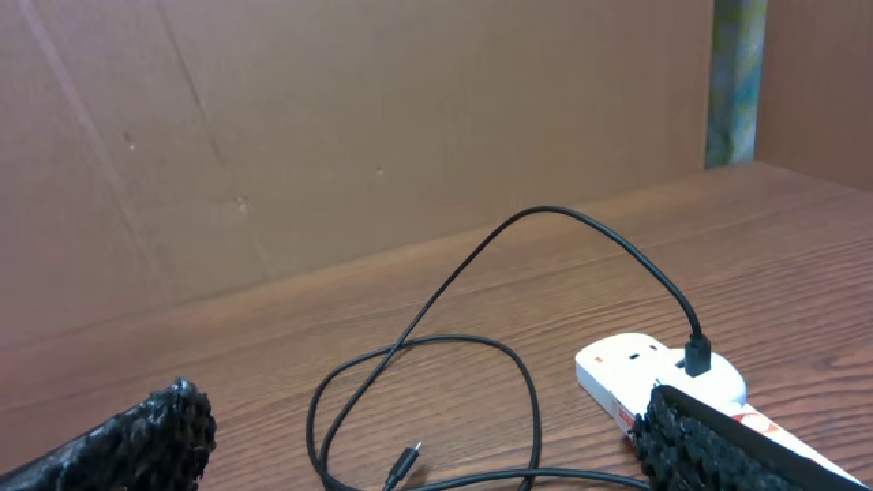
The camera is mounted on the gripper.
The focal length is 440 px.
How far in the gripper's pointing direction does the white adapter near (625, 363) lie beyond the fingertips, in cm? 17.6
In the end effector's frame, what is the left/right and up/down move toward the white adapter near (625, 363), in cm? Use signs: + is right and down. 13.4, 13.4
